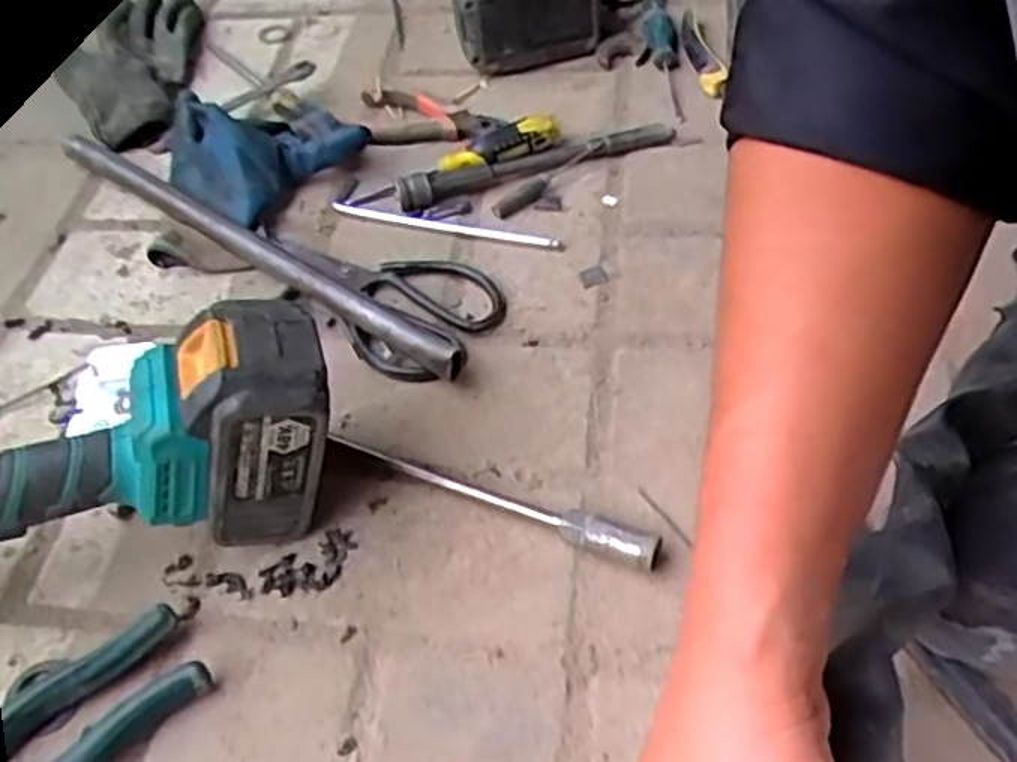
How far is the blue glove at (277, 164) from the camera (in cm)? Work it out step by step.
Edge pixels: (175, 106), (367, 145)
True size ~ 14.7 cm
Apparent size = sqrt((367 - 175)**2 + (145 - 106)**2) = 196 px
Focal length ~ 890 px
Distance = focal length * true size / apparent size = 890 * 14.7 / 196 = 66.8 cm
